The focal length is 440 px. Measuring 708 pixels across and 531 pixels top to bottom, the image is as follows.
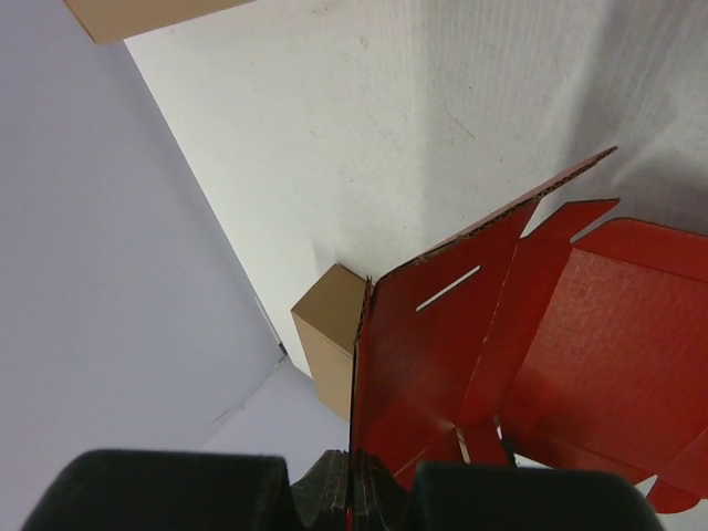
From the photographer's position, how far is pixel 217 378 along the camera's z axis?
27.31 inches

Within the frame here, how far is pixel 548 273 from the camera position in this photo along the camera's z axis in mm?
168

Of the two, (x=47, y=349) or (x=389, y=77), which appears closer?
(x=389, y=77)

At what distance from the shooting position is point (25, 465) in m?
0.47

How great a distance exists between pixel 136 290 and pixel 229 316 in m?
0.17

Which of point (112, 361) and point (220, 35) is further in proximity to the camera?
point (112, 361)

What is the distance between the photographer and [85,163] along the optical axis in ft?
1.27

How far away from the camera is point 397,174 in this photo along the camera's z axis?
252 millimetres

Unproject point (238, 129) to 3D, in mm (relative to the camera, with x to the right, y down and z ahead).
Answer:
(-92, -109, 354)

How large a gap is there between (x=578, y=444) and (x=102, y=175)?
43.2cm

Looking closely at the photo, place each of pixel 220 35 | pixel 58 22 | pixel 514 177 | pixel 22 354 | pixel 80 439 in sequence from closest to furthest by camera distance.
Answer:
pixel 514 177, pixel 220 35, pixel 58 22, pixel 22 354, pixel 80 439

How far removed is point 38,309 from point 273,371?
0.47 meters

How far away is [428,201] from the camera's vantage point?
9.82 inches

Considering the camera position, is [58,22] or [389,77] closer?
[389,77]

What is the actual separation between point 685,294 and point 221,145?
35.9 centimetres

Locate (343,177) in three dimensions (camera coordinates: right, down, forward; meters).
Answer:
(-0.006, -0.058, 0.294)

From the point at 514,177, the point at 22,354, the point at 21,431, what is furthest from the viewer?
the point at 21,431

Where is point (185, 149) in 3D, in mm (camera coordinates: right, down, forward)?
(-175, -120, 455)

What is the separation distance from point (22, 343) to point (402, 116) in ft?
1.38

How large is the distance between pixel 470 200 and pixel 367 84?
7.9 centimetres

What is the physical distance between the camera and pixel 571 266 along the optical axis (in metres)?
0.17

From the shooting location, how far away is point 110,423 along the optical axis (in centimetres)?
54.9

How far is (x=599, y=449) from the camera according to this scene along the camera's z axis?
0.20 metres
